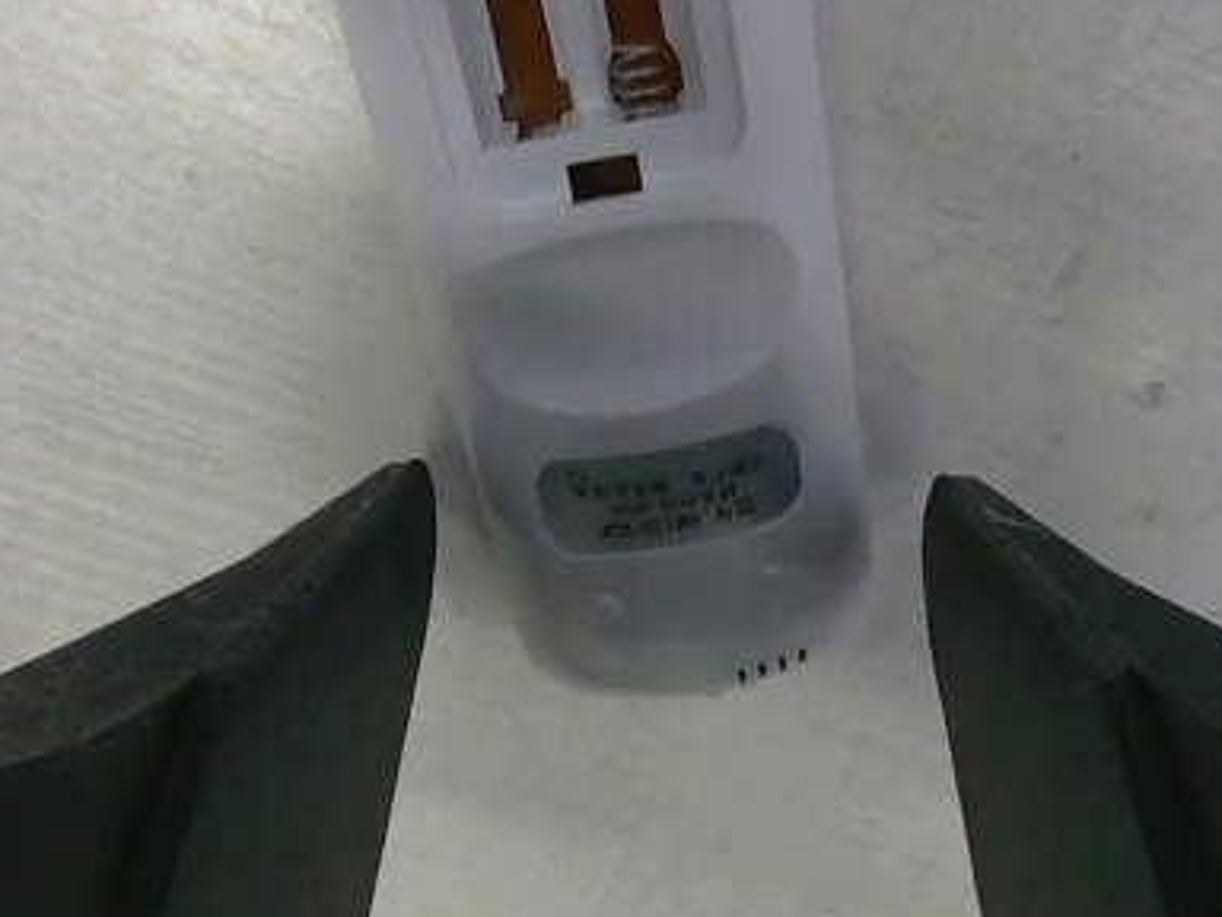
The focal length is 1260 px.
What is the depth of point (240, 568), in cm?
10.6
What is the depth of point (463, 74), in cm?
11.7
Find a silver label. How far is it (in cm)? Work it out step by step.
Position in the image: (730, 485)
Edges: (545, 516), (799, 472)
Apparent span = √((799 − 545)² + (516 − 472)²) = 258 px
Physical span ≈ 2.7 cm
Distance = focal length × physical span / apparent span = 1260 × 2.7 / 258 = 13.2 cm
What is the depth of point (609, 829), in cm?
18.2
